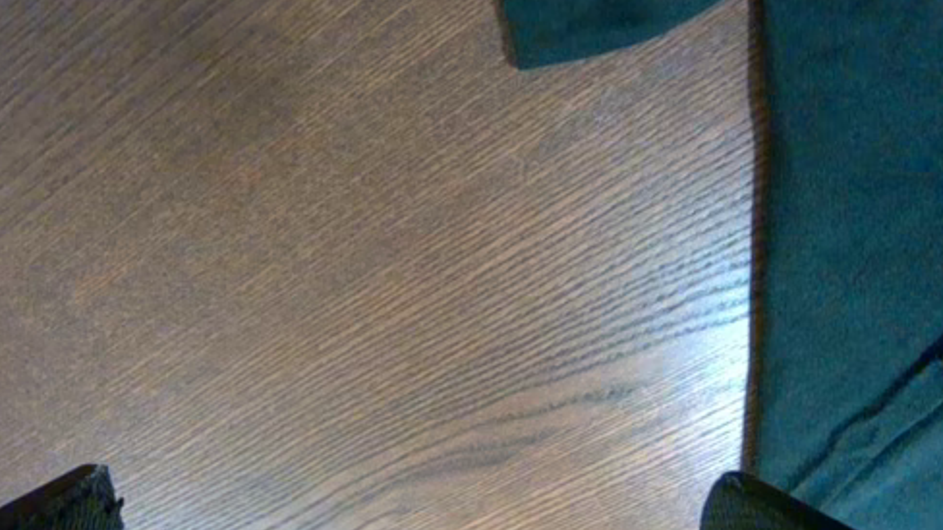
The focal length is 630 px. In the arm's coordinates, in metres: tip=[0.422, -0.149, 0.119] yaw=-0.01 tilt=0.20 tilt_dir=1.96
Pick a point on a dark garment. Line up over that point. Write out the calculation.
Dark garment: at (899, 0)
Spot straight below the gripper: (441, 284)
Error right in the picture ~ 0.132 m
Error up in the picture ~ 0.089 m
Picture right, in the arm's axes = (cos(yaw), sin(yaw)) = (cos(-0.01), sin(-0.01)) = (1.000, -0.010)
Picture up, in the arm's axes = (-sin(yaw), cos(yaw)) = (0.010, 1.000)
Move = error right * picture right + error up * picture up = 0.132 * (1.000, -0.010) + 0.089 * (0.010, 1.000) = (0.133, 0.088) m
Target = tip + move = (0.422, -0.149) + (0.133, 0.088) = (0.555, -0.061) m
Distance to move = sqrt(0.133**2 + 0.088**2) = 0.159 m
Lined up already (within 0.02 m)? 0.159 >= 0.02, so no
